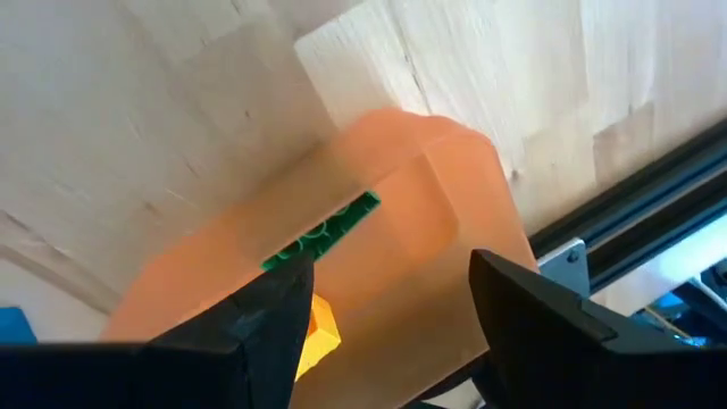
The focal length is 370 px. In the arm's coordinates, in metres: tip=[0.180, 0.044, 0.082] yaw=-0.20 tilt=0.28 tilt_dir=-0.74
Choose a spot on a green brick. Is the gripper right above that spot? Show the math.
Green brick: pixel (329, 231)
Where the gripper would land: (341, 155)
Error right in the picture ≈ -0.012 m
Error up in the picture ≈ -0.021 m
Picture right, in the arm's axes = (cos(yaw), sin(yaw)) = (cos(-0.20), sin(-0.20)) = (0.980, -0.199)
Picture up, in the arm's axes = (-sin(yaw), cos(yaw)) = (0.199, 0.980)
Move = error right × picture right + error up × picture up = -0.012 × (0.980, -0.199) + (-0.021) × (0.199, 0.980) = (-0.016, -0.018) m
Target = tip + move = (0.180, 0.044) + (-0.016, -0.018) = (0.164, 0.026) m
Length of the move = √((-0.016)² + (-0.018)²) = 0.024 m
Lined up (within 0.02 m)? 0.024 ≥ 0.02, so no
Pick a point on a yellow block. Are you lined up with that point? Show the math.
Yellow block: pixel (318, 330)
Where the gripper would land: (341, 155)
Error right in the picture ≈ -0.020 m
Error up in the picture ≈ -0.085 m
Picture right, in the arm's axes = (cos(yaw), sin(yaw)) = (cos(-0.20), sin(-0.20)) = (0.980, -0.199)
Picture up, in the arm's axes = (-sin(yaw), cos(yaw)) = (0.199, 0.980)
Move = error right × picture right + error up × picture up = -0.020 × (0.980, -0.199) + (-0.085) × (0.199, 0.980) = (-0.037, -0.079) m
Target = tip + move = (0.180, 0.044) + (-0.037, -0.079) = (0.143, -0.035) m
Length of the move = √((-0.037)² + (-0.079)²) = 0.087 m
Lined up (within 0.02 m)? 0.087 ≥ 0.02, so no
